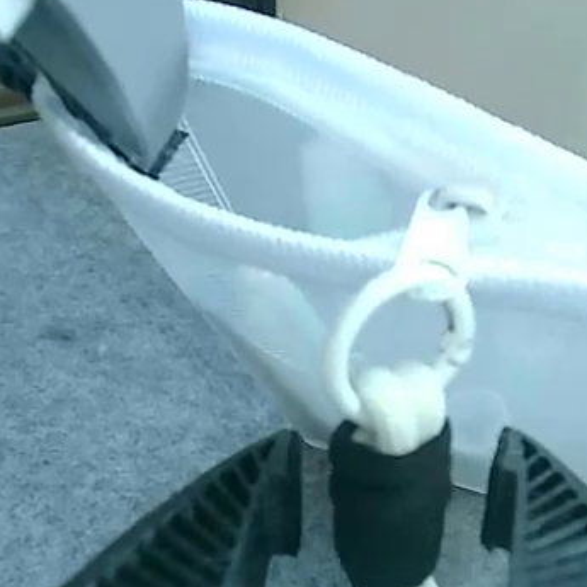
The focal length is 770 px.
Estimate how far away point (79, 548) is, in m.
0.269
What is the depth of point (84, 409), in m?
0.327
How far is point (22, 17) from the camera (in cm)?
9.6
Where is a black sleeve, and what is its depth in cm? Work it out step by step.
Location: (392, 502)
Edge pixels: (332, 507), (446, 507)
Span in the image = 446 − 332 = 114 px
Physical span ≈ 1.7 cm
Distance from the camera = focal length × physical span / span in the image = 770 × 1.7 / 114 = 11.5 cm
